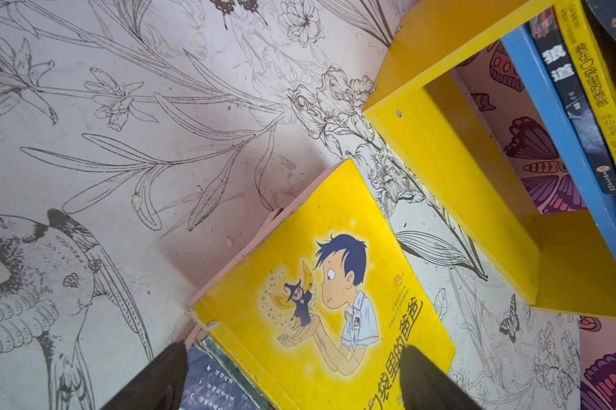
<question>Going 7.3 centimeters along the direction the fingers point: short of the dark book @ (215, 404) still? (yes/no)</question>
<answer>no</answer>
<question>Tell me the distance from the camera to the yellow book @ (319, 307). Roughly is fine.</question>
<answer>17 centimeters</answer>
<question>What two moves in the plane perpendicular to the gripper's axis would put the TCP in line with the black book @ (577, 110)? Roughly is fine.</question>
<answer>25 centimeters to the right, 7 centimeters up</answer>
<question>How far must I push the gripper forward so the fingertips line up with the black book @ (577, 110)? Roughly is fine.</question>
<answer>16 centimeters</answer>
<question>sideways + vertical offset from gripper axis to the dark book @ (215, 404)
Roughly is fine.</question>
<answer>5 centimeters to the left, 9 centimeters down</answer>
